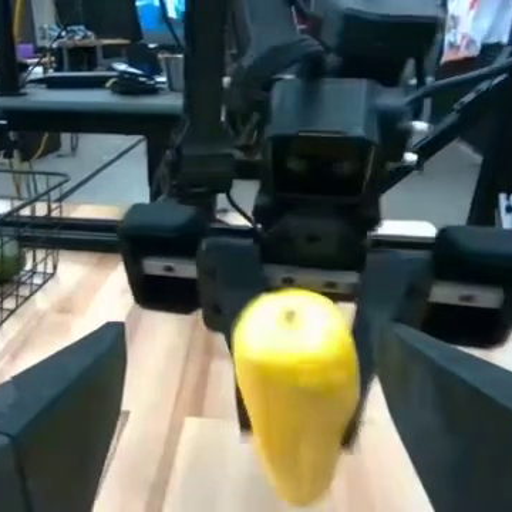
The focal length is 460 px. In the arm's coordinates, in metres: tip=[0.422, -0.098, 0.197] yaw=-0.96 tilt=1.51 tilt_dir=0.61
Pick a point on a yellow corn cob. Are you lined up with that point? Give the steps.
Yellow corn cob: at (295, 349)
Where the gripper would land if lowered straight down: below the image
Error right in the image ≈ 0.015 m
Error up in the image ≈ 0.024 m
Image right, in the arm's axes = (cos(yaw), sin(yaw)) = (cos(-0.96), sin(-0.96)) = (0.574, -0.819)
Image up, in the arm's axes = (-sin(yaw), cos(yaw)) = (0.819, 0.574)
Move = error right * image right + error up * image up = 0.015 * (0.574, -0.819) + 0.024 * (0.819, 0.574) = (0.028, 0.001) m
Goal = tip + move = (0.422, -0.098) + (0.028, 0.001) = (0.450, -0.097) m
Length of the move = sqrt(0.028^2 + 0.001^2) = 0.028 m
Lined up (within 0.02 m)? 0.028 >= 0.02, so no
